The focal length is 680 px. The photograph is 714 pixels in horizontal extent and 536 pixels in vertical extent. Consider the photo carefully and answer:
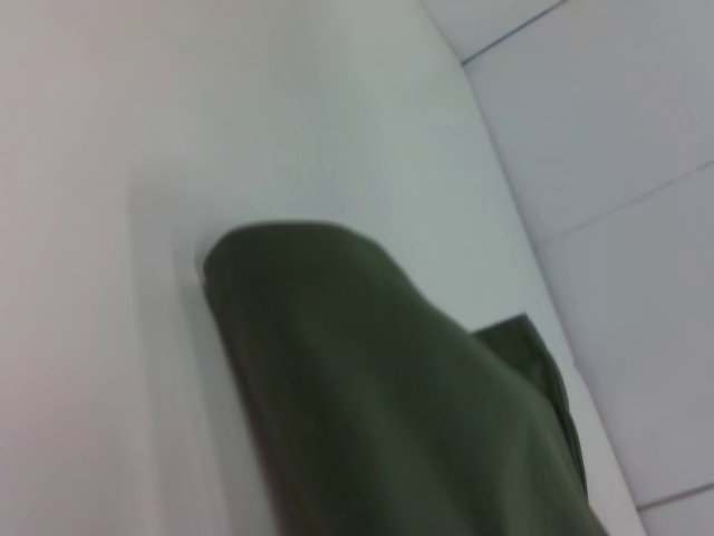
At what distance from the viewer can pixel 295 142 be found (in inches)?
15.80

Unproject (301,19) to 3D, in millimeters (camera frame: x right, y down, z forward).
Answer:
(-36, -192, 520)

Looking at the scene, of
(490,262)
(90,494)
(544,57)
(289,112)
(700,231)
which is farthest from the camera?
(544,57)

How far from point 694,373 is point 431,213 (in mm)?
459

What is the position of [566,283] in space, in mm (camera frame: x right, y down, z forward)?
(311, 15, 981)

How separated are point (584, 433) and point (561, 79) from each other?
607mm

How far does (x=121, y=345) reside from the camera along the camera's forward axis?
206 millimetres

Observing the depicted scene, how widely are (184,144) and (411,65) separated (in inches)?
22.61

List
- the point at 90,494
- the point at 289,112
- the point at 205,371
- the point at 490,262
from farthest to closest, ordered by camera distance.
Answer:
the point at 490,262
the point at 289,112
the point at 205,371
the point at 90,494

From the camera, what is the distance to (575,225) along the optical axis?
1007 mm

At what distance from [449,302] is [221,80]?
0.26 m

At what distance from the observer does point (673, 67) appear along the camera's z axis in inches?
39.59

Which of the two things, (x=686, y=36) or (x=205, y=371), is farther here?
(x=686, y=36)

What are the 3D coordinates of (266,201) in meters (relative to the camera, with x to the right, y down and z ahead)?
(-0.041, -0.035, 0.334)

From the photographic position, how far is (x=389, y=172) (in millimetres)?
547

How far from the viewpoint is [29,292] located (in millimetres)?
186

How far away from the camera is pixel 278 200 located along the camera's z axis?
13.60 inches

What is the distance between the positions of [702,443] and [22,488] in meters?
0.83

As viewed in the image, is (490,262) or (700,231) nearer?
(490,262)

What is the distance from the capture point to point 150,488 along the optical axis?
0.19 metres

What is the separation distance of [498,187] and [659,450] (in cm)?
41.0

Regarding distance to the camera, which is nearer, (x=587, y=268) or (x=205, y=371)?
(x=205, y=371)

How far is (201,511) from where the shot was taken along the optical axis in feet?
0.67
